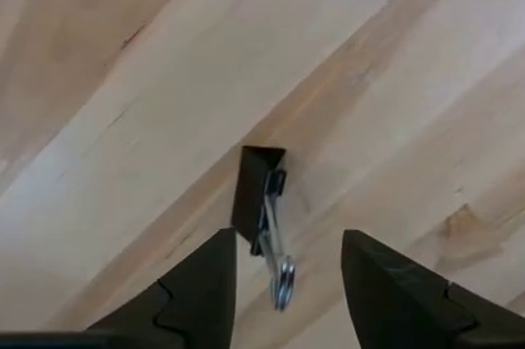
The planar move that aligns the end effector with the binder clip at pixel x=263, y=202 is 0.7 cm left and 0.0 cm up.
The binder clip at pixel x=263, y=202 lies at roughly 13.7 cm from the camera.
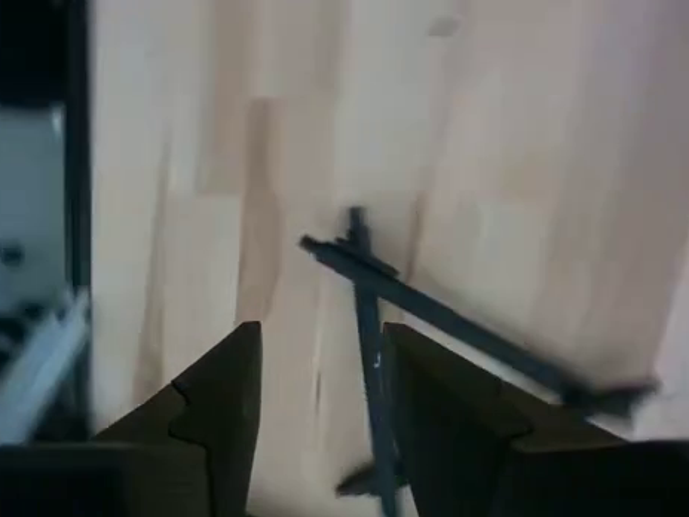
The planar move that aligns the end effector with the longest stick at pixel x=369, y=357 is 2.8 cm right and 6.2 cm down.
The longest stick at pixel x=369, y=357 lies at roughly 22.2 cm from the camera.
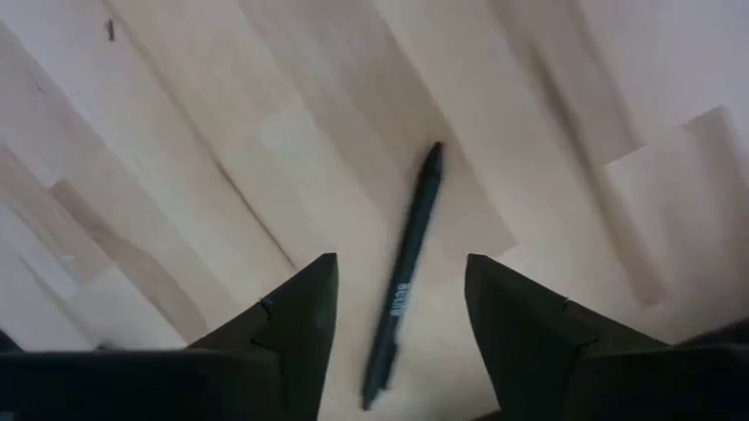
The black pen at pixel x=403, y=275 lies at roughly 17.5 cm from the camera.
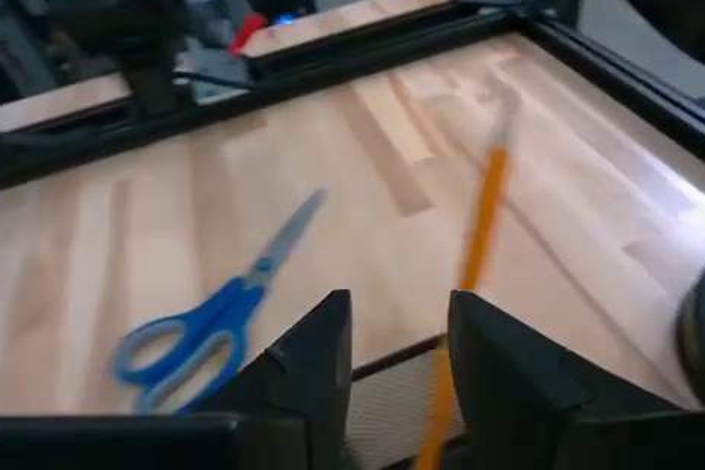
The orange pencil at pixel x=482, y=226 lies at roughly 32.7 cm from the camera.
